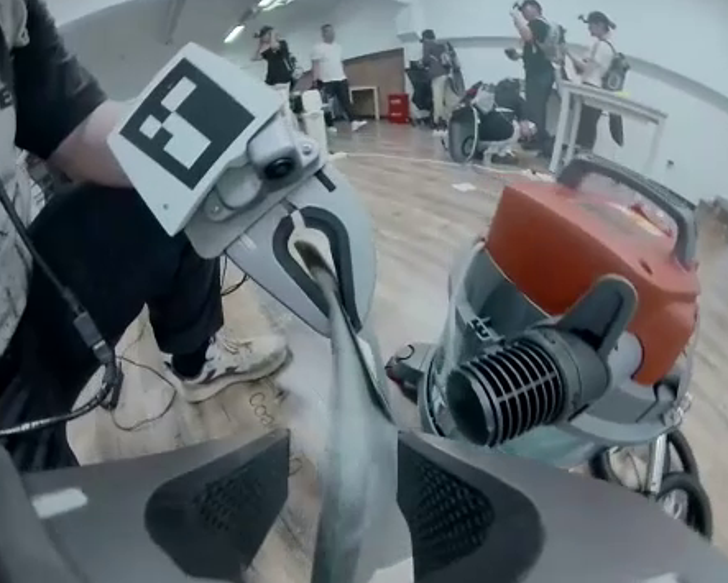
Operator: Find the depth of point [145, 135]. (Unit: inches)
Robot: 3.7in.
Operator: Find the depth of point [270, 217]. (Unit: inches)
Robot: 6.0in.
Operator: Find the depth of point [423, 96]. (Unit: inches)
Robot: 135.5in.
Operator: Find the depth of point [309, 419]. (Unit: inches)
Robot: 18.0in.
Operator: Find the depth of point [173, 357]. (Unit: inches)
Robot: 15.9in.
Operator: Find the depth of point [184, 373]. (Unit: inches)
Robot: 16.2in.
